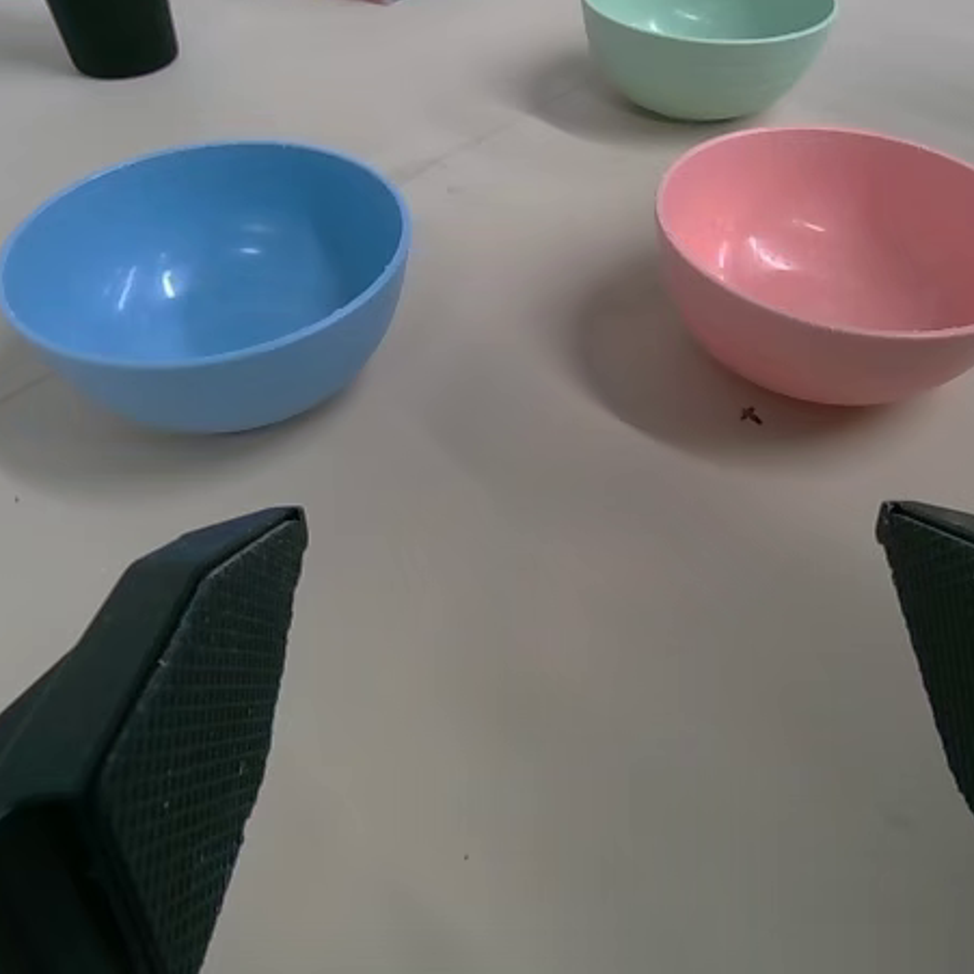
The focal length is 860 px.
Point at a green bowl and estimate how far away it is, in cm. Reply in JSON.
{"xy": [720, 18], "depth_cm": 49.9}
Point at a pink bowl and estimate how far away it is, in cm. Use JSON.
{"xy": [849, 266], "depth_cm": 34.6}
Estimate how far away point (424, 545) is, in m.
0.269
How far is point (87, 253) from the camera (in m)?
0.320
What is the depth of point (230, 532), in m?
0.090
